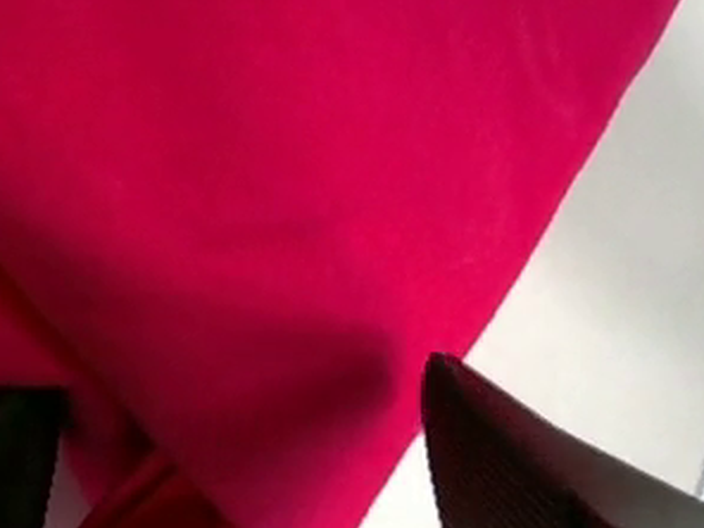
Input: Say the depth of the spot at pixel (x=548, y=407).
[1] 16 cm
[2] 28 cm
Output: 2
Input: Between the spot at pixel (x=690, y=260) and the spot at pixel (x=20, y=503), which is at greater depth?
[1] the spot at pixel (x=20, y=503)
[2] the spot at pixel (x=690, y=260)
Output: 2
Input: Range to the spot at pixel (x=360, y=415)?
[1] 9 cm
[2] 15 cm
Output: 2
Input: Is the spot at pixel (x=655, y=464) less than 60 cm away from where the picture was taken?
[1] Yes
[2] No
Output: 1
Input: Depth of the spot at pixel (x=512, y=336) minus depth of the spot at pixel (x=453, y=462)?
[1] 54 cm
[2] 12 cm
[3] 26 cm
[4] 6 cm
Output: 2
